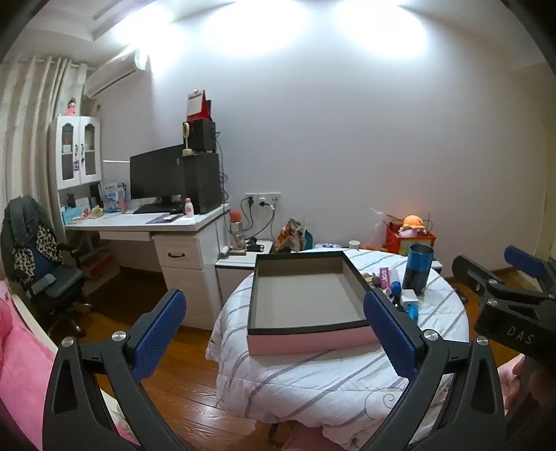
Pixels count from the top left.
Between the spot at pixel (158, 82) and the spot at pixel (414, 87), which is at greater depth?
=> The spot at pixel (158, 82).
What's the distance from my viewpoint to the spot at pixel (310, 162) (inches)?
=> Approx. 51.7 inches.
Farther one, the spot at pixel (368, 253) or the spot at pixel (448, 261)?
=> The spot at pixel (448, 261).
